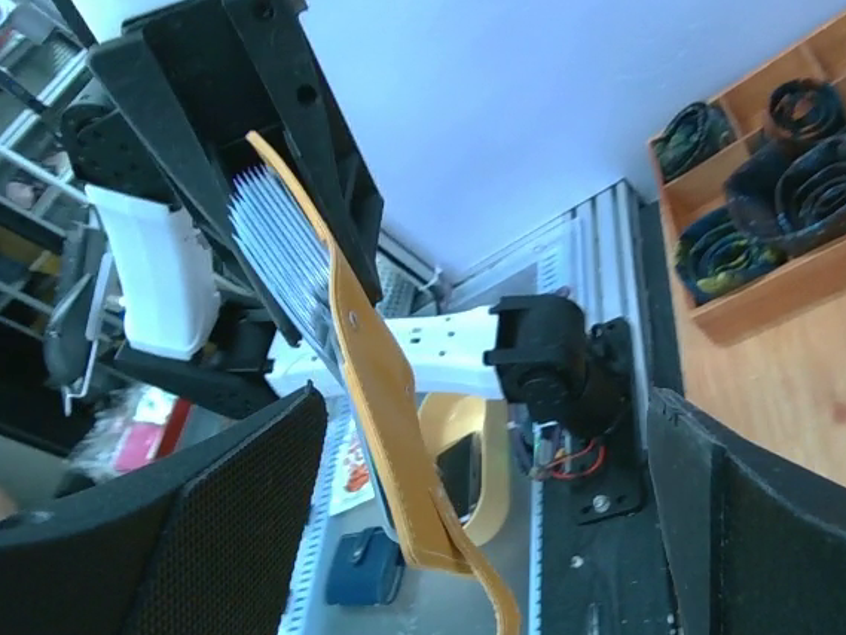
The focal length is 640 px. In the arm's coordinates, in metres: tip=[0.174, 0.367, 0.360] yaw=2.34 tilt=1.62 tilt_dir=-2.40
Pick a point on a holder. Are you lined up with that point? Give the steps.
Holder: pixel (360, 344)
Spot straight below the gripper: below the image
Gap right in the image ~ -0.044 m
Gap up in the image ~ 0.037 m
Image right, in the arm's axes = (cos(yaw), sin(yaw)) = (cos(2.34), sin(2.34)) = (-0.696, 0.718)
Image up, in the arm's axes = (-sin(yaw), cos(yaw)) = (-0.718, -0.696)
Move = gap right * image right + gap up * image up = -0.044 * (-0.696, 0.718) + 0.037 * (-0.718, -0.696) = (0.004, -0.057) m
Target = tip + move = (0.174, 0.367) + (0.004, -0.057) = (0.178, 0.310) m
Distance to move = sqrt(0.004**2 + (-0.057)**2) = 0.057 m
Lined up (within 0.02 m)? 0.057 >= 0.02, so no
